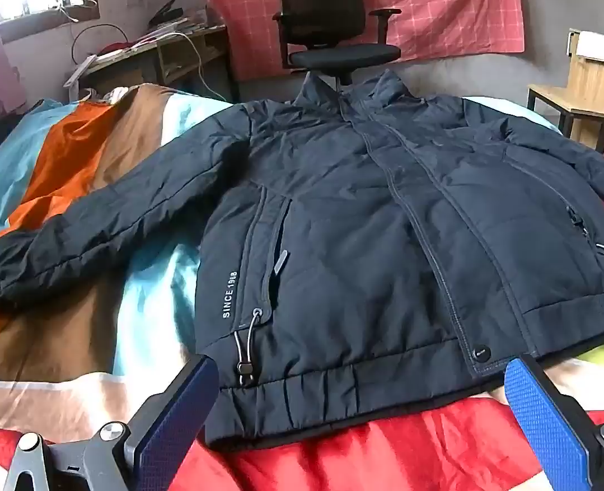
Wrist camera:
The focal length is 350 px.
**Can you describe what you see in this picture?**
A dark jacket is spread out on a colourful striped cover in front of your open gripper, with a black office chair, a desk and a red cloth in the background.

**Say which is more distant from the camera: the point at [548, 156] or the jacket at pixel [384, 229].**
the point at [548, 156]

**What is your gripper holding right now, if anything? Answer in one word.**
Nothing

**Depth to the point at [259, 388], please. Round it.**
22cm

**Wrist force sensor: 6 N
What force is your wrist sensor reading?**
My wrist force sensor is reading 6 N.

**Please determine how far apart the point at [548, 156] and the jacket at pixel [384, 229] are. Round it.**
31cm

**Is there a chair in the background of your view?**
Yes, there is.

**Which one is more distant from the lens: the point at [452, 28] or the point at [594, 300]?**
the point at [452, 28]

